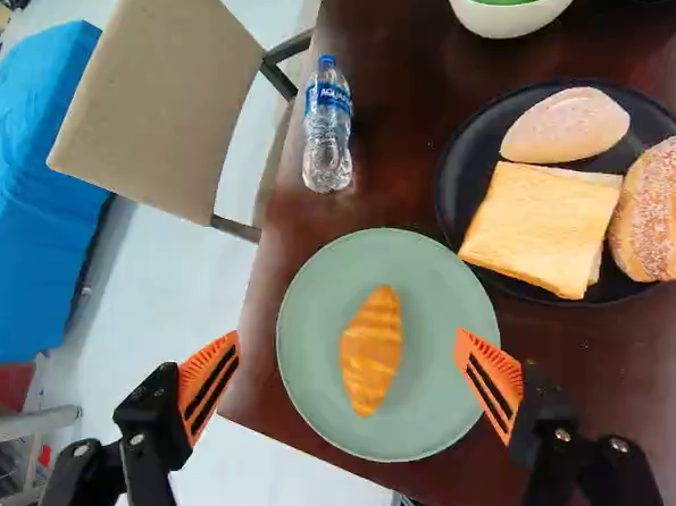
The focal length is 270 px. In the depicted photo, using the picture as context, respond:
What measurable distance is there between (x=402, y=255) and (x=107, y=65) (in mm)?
631

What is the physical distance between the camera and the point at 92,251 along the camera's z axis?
1756 millimetres

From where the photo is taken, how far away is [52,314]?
1480mm

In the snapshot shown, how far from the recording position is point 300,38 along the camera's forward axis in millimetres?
722

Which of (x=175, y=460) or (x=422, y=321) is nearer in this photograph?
(x=175, y=460)

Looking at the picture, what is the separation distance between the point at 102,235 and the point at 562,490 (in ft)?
7.514

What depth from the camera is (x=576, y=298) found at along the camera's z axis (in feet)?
0.778

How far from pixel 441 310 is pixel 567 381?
0.441 feet

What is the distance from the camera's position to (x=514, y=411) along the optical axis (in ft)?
0.360

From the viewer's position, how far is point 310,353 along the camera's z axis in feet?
1.083

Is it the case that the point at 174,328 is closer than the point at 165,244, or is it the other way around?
the point at 174,328

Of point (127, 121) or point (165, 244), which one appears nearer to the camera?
point (127, 121)

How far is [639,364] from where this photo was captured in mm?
230

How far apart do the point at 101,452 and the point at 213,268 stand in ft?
4.503

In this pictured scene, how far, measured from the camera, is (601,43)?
31.7cm

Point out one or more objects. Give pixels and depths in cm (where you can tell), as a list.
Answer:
- round pale-green plate [439, 300]: 29.7 cm
- round black plate [462, 191]: 32.5 cm
- dark wooden tabletop [400, 159]: 37.2 cm
- clear plastic bottle [328, 135]

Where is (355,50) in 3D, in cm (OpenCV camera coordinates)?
(2.7, -31.8, 44.5)

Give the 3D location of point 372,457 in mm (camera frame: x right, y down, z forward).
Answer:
(36, 218, 272)
